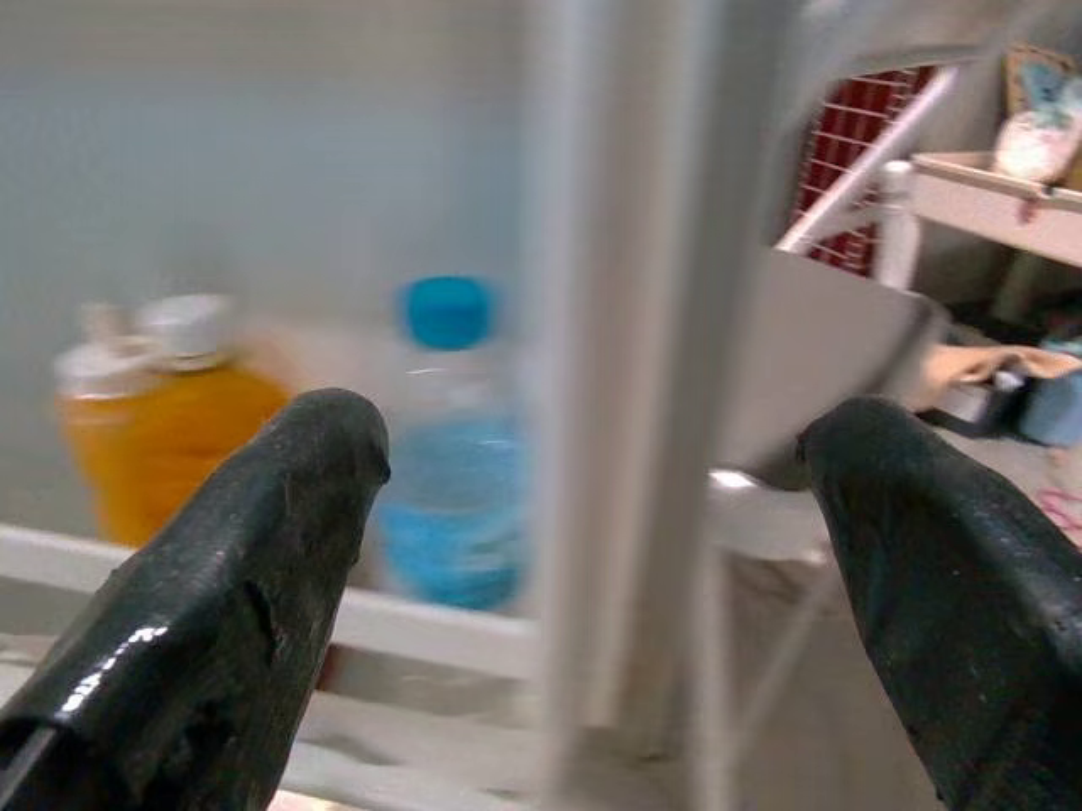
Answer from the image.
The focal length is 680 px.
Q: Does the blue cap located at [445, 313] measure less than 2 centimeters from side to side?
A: No.
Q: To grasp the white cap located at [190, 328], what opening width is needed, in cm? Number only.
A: 2.5
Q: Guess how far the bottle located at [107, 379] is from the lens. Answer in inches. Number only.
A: 9.7
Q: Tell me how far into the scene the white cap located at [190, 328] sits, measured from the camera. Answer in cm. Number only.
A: 25.2
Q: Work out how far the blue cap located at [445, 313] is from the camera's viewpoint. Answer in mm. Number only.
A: 221
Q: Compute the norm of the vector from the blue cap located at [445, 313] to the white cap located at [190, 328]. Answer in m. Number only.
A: 0.104
